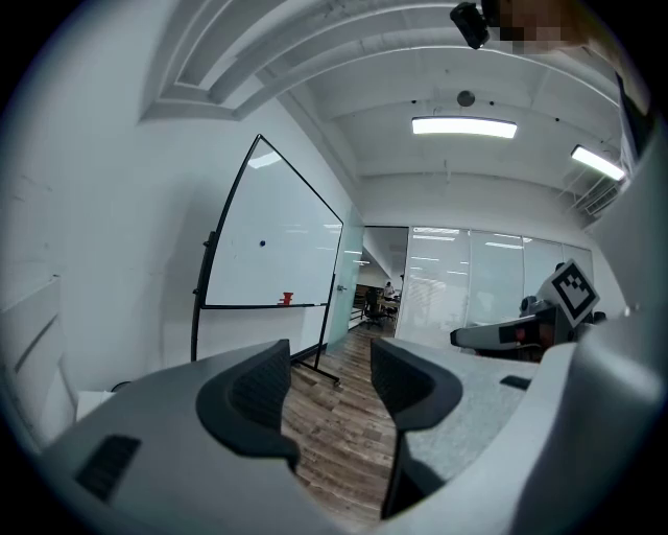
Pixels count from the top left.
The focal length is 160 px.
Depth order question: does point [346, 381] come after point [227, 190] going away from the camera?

yes

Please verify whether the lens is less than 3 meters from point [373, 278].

no

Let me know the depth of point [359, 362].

2.05 meters

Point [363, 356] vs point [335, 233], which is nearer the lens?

point [335, 233]

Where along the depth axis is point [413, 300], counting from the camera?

2.56 meters

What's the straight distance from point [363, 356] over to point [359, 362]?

0.23 meters

